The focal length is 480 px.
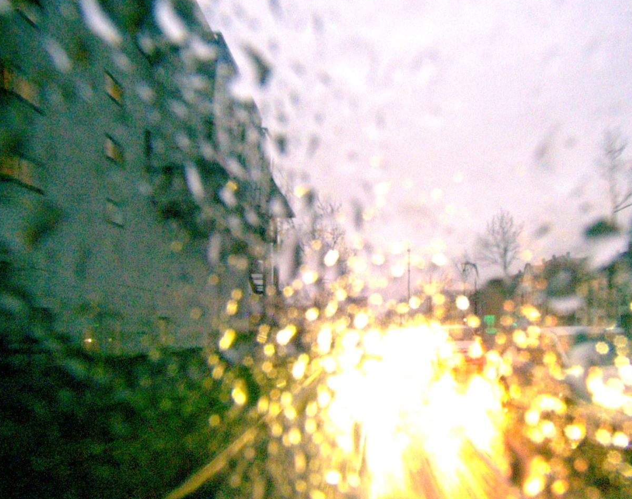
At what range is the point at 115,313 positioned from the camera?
75.8 ft

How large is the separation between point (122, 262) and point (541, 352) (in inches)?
833

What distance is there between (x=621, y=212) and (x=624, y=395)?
13.2m

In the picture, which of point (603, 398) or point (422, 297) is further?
point (422, 297)

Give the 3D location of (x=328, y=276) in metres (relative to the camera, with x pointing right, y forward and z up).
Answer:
(0.85, 29.73, -1.74)

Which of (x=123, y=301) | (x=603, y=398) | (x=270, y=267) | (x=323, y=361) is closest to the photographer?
(x=603, y=398)

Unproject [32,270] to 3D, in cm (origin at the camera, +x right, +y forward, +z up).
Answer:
(-984, 1795, -88)

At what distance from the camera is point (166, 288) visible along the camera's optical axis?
95.0ft

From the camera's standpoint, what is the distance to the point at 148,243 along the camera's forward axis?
89.2 ft

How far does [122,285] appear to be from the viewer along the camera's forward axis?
78.7 ft

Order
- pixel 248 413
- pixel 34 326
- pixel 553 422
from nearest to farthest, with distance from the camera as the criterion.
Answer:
pixel 553 422, pixel 248 413, pixel 34 326

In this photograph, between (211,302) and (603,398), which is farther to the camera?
(211,302)

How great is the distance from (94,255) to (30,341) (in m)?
5.33

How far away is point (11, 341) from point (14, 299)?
4.65 ft

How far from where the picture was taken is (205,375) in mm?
15868

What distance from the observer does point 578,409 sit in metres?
5.39

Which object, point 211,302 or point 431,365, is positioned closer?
point 431,365

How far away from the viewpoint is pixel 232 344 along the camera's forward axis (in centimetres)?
3667

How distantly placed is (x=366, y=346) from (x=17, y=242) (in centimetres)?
1363

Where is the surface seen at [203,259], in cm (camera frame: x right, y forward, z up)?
(-789, 3564, -93)

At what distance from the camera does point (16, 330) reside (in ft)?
55.2

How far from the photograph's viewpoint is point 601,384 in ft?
18.2

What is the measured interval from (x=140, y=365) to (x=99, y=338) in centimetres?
290
